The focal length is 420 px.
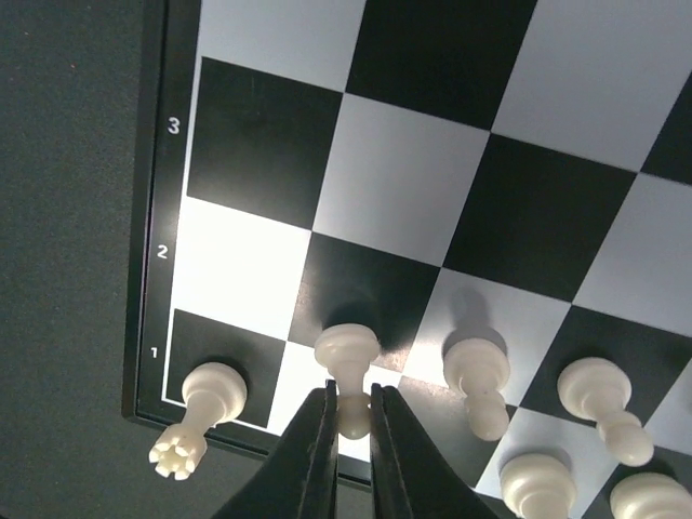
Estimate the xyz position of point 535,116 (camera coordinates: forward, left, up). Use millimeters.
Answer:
(85, -39, 29)

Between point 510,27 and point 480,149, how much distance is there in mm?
23

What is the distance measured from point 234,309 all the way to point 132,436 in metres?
0.083

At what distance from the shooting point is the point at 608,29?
3.08 inches

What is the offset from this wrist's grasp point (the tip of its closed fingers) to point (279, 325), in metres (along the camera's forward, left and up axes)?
(0.015, 0.019, 0.016)

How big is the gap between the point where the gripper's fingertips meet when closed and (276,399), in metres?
0.033

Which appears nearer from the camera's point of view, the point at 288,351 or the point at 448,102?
the point at 448,102

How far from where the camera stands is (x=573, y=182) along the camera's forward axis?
8.9 cm

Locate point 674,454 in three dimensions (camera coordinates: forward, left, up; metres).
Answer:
(0.109, -0.087, -0.051)

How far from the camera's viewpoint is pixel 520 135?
3.41 inches

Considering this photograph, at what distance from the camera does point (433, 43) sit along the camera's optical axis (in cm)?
8.3

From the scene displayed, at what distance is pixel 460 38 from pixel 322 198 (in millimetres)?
43

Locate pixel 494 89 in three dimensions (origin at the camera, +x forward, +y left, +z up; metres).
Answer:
(0.084, -0.031, 0.034)

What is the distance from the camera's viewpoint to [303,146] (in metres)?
0.093

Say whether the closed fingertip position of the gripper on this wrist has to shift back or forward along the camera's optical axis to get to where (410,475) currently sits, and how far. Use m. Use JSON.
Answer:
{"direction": "back", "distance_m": 0.038}

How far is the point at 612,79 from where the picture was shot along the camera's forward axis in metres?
0.081

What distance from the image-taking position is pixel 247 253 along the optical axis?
0.343 ft

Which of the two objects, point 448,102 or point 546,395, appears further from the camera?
point 546,395

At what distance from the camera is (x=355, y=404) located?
0.299ft

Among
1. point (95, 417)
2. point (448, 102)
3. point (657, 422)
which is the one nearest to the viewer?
point (448, 102)

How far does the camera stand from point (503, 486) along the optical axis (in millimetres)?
115

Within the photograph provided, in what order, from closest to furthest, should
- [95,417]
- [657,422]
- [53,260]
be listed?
[657,422]
[53,260]
[95,417]

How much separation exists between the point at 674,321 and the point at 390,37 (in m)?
0.090

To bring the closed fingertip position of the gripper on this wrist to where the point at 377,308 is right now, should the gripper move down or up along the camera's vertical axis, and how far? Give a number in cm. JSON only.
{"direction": "up", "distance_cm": 2.1}

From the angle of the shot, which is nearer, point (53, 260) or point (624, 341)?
point (624, 341)

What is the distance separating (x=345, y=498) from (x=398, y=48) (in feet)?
0.470

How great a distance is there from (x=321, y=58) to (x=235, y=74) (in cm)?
1.9
